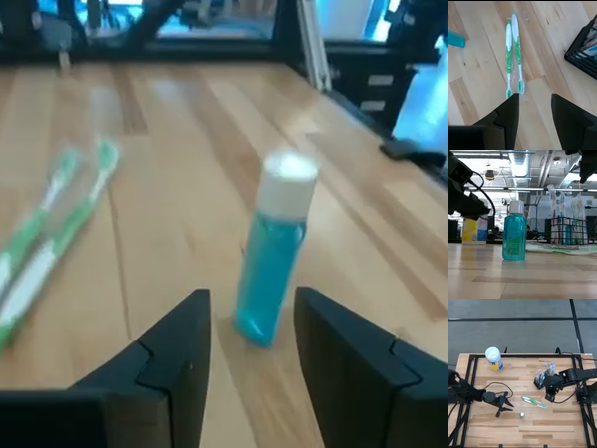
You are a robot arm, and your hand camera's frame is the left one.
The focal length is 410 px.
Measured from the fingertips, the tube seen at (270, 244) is 61 mm away.
